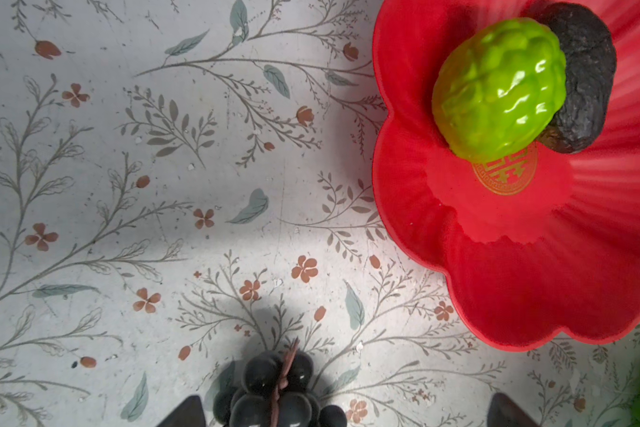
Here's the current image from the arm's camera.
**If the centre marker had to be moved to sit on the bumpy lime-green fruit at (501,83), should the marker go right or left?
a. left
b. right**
b.

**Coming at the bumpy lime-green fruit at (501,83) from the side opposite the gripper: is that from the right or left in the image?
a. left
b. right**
b.

